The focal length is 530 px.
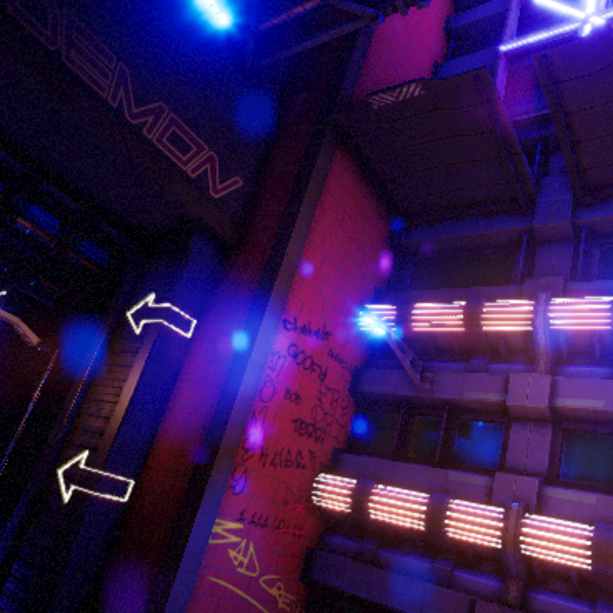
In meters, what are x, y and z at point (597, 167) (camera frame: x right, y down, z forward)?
(6.72, -3.17, 12.19)

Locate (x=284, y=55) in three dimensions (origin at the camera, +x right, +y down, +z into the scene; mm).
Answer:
(-530, -6275, 13877)

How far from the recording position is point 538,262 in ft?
43.4

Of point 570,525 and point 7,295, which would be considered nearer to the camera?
point 570,525

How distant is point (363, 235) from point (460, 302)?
3.44 meters

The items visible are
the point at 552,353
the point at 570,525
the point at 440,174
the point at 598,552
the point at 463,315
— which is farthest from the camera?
the point at 440,174

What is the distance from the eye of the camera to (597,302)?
1091 cm

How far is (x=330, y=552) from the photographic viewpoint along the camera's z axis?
41.1 feet

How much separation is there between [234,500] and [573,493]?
6.70 meters

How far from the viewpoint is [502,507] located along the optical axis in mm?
10389

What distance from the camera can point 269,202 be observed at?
538 inches

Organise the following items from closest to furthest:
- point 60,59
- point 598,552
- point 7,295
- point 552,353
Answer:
point 598,552, point 60,59, point 552,353, point 7,295

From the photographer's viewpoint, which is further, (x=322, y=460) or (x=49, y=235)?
(x=49, y=235)

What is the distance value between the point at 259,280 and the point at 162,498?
16.8ft

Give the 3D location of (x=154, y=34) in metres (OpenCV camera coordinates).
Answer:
(-3.31, -5.92, 12.22)

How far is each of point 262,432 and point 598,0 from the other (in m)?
15.0

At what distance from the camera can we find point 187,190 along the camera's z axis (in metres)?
12.4

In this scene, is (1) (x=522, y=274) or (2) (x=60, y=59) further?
(1) (x=522, y=274)

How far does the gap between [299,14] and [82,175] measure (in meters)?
6.36

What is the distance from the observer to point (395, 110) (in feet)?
41.1

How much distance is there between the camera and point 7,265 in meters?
14.4

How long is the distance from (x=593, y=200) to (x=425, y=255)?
15.2 feet

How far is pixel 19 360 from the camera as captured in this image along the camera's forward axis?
677 inches
